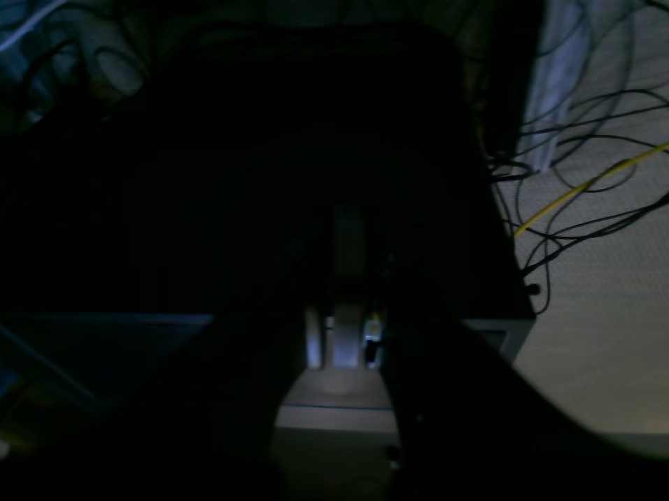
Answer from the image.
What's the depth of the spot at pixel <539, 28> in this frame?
Approx. 19.0 inches.
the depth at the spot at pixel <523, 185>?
Approx. 29.2 inches.
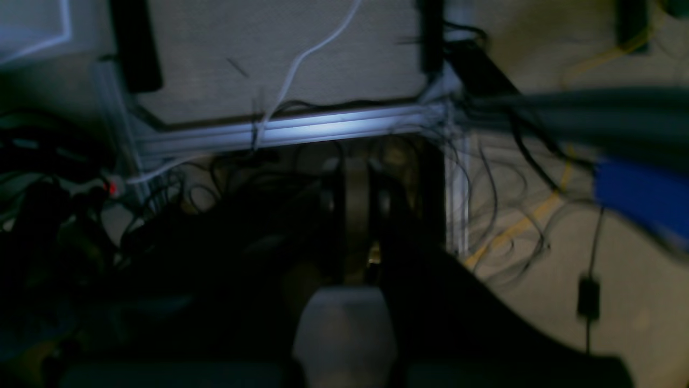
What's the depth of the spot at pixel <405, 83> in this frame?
Approx. 24.9 inches.
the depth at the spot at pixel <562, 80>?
Approx. 27.8 inches.
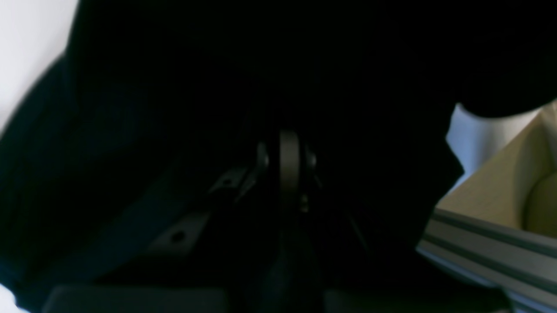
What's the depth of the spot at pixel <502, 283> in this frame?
Approx. 7.1 inches.
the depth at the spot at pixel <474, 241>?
Approx. 8.6 inches.
